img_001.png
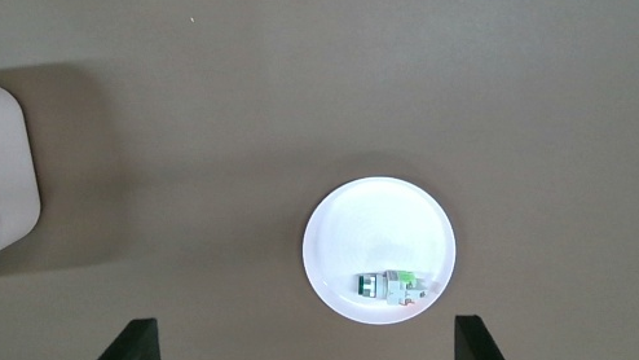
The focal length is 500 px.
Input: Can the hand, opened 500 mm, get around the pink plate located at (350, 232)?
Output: Yes
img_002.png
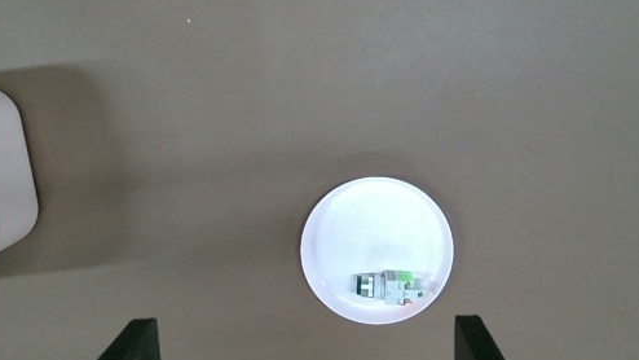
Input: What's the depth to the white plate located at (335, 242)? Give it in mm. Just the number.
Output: 615
